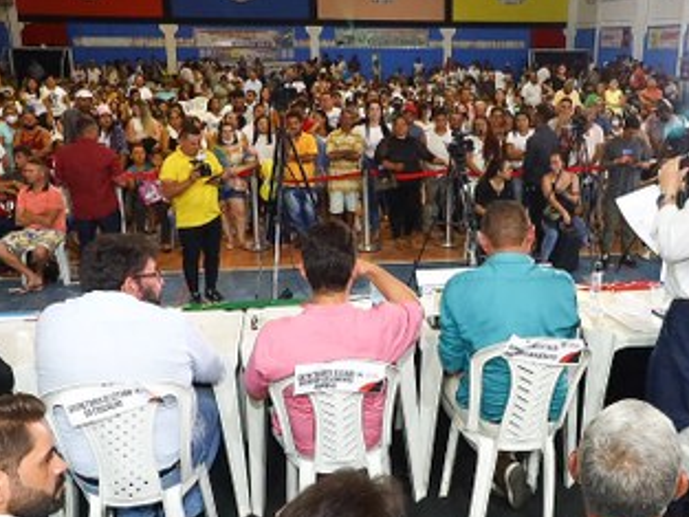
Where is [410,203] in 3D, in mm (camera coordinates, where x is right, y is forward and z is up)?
(751, 8485, 576)

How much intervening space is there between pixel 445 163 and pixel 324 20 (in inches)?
607

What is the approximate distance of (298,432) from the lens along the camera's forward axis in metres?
2.91

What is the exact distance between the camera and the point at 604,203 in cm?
744

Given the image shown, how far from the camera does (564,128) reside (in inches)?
307

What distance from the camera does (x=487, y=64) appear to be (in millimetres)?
23425

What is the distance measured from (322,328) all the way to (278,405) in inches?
13.3

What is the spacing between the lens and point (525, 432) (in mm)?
2981

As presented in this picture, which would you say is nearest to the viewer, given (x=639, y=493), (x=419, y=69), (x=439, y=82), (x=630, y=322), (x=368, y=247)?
(x=639, y=493)

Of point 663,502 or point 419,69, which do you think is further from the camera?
point 419,69

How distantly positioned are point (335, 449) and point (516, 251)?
1.06 m

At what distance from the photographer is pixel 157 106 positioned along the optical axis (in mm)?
11596

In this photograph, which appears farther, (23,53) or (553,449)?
(23,53)

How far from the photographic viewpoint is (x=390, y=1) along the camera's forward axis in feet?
74.5

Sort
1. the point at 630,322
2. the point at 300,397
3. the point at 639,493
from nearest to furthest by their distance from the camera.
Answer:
the point at 639,493 < the point at 300,397 < the point at 630,322

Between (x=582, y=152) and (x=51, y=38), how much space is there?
17.0 metres

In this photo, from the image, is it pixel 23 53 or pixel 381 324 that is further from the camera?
pixel 23 53

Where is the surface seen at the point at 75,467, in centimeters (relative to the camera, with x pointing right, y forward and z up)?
(-94, 280, -75)

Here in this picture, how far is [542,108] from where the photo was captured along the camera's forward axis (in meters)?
8.14

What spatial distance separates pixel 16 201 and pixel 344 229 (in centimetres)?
506

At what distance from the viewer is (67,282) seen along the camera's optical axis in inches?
282

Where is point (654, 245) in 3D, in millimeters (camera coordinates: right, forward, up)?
(1252, 3024, 50)

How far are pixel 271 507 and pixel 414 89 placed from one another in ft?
47.9
